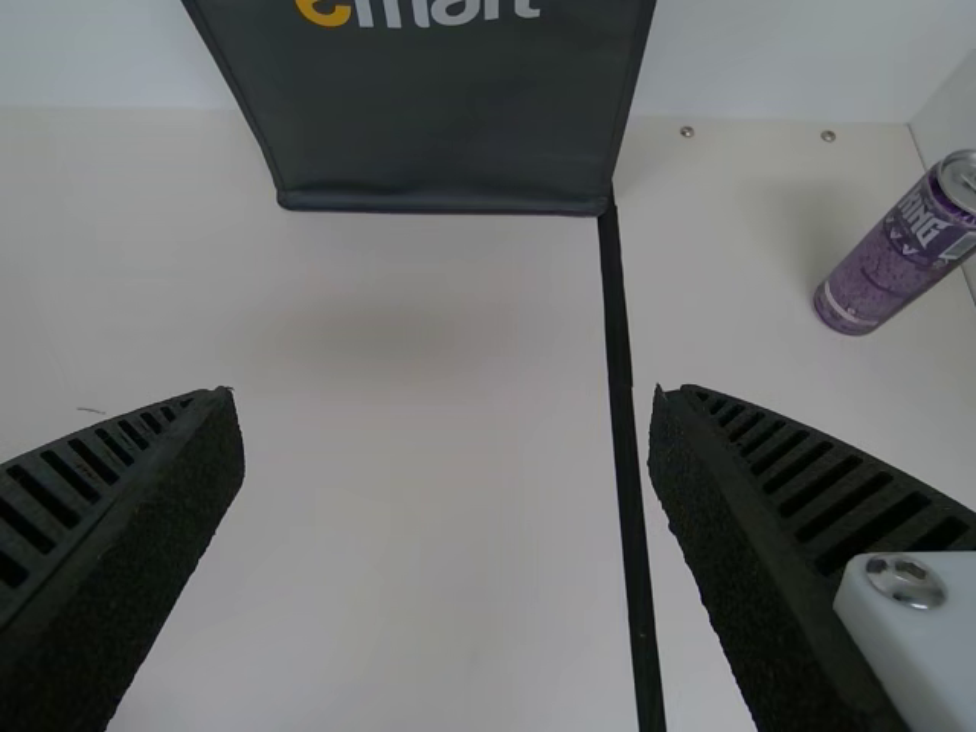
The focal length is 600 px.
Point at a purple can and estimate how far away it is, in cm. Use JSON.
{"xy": [923, 240], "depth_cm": 39.2}
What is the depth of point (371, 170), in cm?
50.1
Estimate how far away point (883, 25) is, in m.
0.52
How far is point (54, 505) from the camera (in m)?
0.08
